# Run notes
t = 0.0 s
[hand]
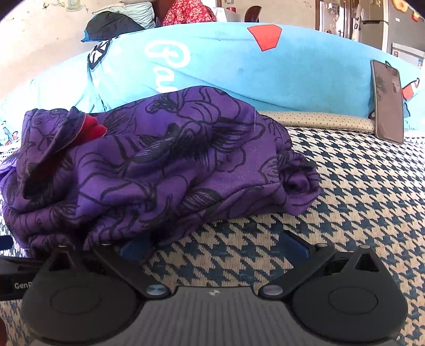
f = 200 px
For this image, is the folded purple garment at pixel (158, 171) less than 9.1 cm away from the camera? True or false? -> False.
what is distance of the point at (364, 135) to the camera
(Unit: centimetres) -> 26.5 cm.
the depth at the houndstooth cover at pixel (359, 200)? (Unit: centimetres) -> 17.5 cm.
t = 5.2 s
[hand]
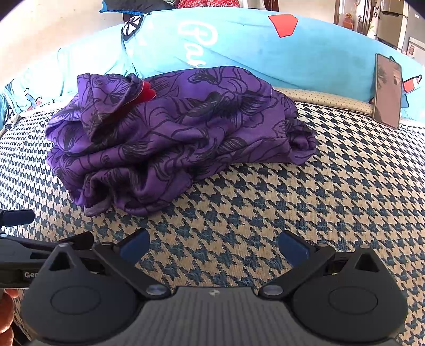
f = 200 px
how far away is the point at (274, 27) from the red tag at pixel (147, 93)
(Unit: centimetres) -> 29.0 cm.
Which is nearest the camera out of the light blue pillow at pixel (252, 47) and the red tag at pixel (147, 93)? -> The red tag.
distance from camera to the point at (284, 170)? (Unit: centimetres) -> 23.6 cm.
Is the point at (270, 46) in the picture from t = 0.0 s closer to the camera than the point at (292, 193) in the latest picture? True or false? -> False.
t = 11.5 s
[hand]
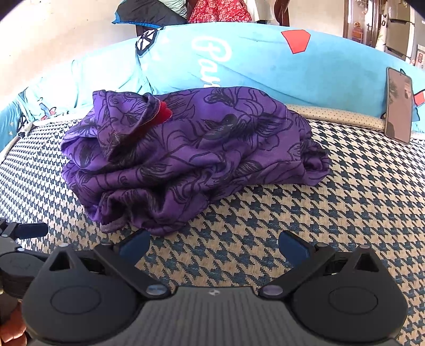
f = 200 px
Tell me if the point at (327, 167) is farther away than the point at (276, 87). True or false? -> False.
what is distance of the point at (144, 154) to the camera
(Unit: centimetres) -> 19.7 cm.
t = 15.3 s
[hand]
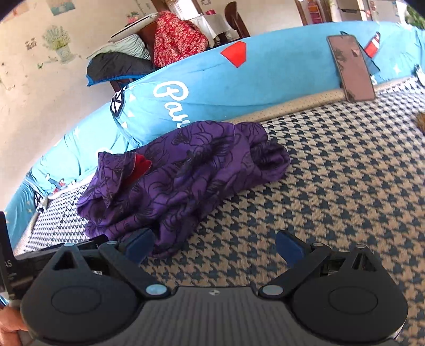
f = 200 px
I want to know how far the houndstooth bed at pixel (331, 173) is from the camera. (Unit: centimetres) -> 24.4 cm.
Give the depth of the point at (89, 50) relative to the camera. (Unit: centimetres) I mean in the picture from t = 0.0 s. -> 29.7 cm.
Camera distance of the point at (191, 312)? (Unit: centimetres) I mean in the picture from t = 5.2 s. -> 4.7 cm.
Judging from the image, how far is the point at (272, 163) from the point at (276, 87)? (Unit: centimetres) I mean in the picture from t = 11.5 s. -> 23.2 cm.
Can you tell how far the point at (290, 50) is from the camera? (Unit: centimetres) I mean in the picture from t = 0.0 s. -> 25.9 cm.
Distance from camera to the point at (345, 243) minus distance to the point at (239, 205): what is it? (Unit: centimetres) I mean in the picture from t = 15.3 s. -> -10.3 cm.
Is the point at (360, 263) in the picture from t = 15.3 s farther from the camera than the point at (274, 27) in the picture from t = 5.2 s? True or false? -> False.
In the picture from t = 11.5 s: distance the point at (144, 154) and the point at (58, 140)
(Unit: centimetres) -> 42.1 cm.
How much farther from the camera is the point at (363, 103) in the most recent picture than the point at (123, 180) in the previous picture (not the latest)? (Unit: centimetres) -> 11.4 cm.
